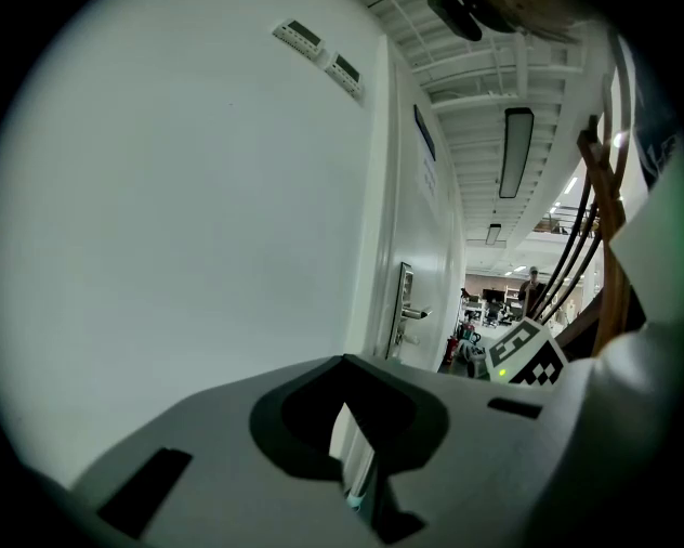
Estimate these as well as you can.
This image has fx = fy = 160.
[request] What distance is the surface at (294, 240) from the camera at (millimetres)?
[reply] Approximately 184 mm
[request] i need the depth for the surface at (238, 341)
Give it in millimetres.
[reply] Approximately 144 mm
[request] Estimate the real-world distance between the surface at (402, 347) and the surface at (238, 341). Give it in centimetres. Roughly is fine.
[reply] Approximately 46 cm
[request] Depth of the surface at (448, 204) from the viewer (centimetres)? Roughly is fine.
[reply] Approximately 98 cm
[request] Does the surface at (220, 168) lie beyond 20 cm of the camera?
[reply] No
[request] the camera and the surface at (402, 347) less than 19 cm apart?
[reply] No
